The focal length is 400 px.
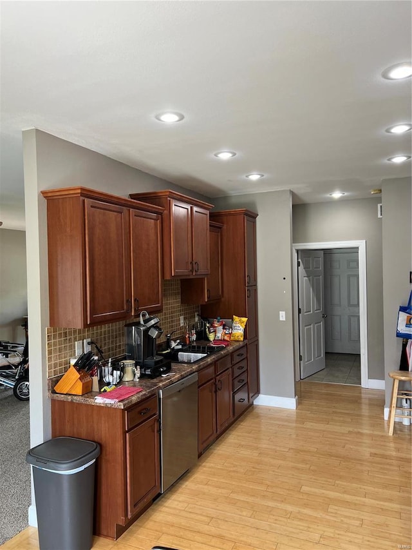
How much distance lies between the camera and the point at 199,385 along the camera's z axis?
3.60 meters

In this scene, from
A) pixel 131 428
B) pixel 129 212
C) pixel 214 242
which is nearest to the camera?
pixel 131 428

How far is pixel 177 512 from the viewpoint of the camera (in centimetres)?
289

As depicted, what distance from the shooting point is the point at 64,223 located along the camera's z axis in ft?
8.80

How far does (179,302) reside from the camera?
4.52m

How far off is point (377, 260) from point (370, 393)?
1838 millimetres

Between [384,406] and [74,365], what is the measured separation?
3.67 metres

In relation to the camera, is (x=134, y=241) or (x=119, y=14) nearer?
(x=119, y=14)

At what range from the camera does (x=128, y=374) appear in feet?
10.1

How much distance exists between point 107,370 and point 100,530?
1.02m

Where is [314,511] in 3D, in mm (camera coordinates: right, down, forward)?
(771, 1679, 2869)

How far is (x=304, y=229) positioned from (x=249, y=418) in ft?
9.45

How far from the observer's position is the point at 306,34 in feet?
5.49

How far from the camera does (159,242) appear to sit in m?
3.54

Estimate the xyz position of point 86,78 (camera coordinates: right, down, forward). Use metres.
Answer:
(-0.59, -0.97, 2.01)

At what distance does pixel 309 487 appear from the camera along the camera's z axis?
126 inches

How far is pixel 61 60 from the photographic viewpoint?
1.82 metres

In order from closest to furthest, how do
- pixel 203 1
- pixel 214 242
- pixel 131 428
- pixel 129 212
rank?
pixel 203 1 < pixel 131 428 < pixel 129 212 < pixel 214 242

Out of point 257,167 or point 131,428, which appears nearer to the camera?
point 131,428

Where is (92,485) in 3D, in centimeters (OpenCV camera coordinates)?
(-70, 130, 249)

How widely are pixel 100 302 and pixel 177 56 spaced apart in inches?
64.1

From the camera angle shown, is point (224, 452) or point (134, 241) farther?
point (224, 452)

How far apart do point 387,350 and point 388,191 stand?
1.76 metres
